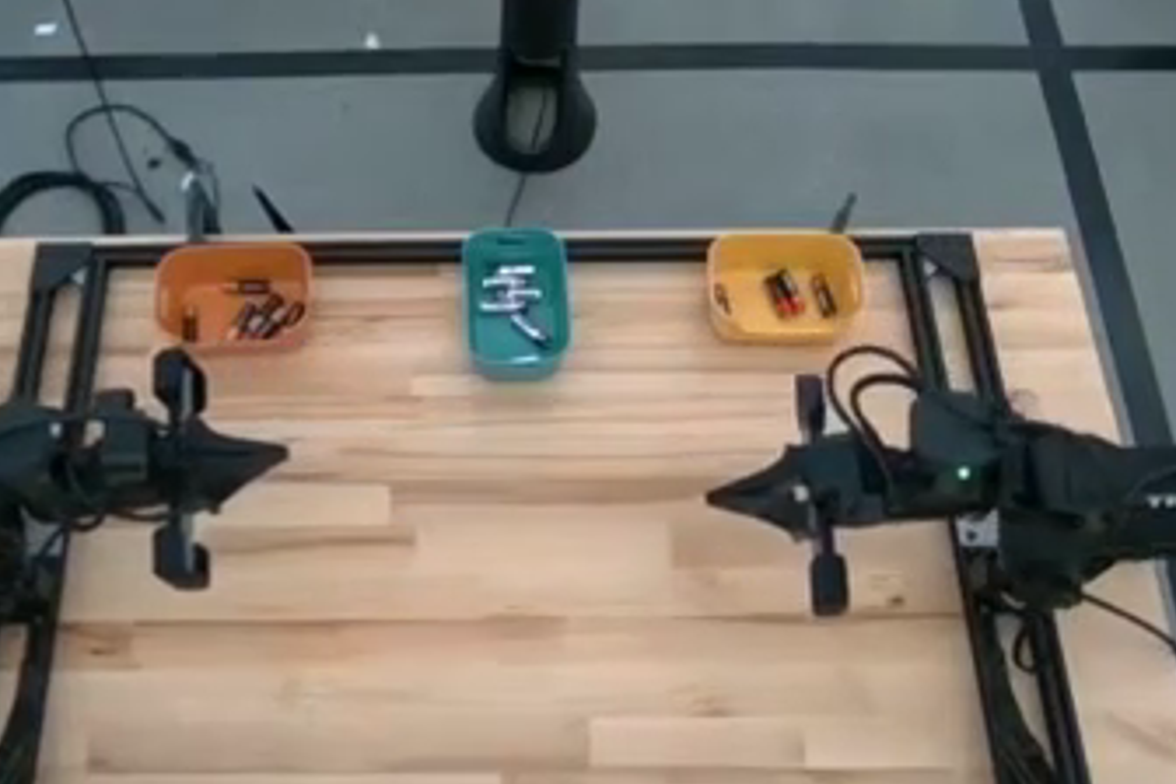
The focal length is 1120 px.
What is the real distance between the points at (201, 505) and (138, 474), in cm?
5.9
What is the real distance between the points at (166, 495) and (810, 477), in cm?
50.0
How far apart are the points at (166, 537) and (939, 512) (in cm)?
58.1
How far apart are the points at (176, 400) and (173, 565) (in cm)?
14.2
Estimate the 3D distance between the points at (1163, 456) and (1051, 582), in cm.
16.1
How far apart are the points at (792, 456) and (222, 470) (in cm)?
44.4
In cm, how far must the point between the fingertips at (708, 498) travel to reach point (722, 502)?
1.4
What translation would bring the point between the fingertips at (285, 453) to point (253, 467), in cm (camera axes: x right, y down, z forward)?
-2.2, 1.0, -1.0
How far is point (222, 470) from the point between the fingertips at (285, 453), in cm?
5.0
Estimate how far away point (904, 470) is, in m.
0.841
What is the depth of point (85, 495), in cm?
85.9
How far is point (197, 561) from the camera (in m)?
0.877
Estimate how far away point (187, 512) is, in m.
0.862
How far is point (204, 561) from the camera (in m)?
0.876
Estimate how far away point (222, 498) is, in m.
0.888
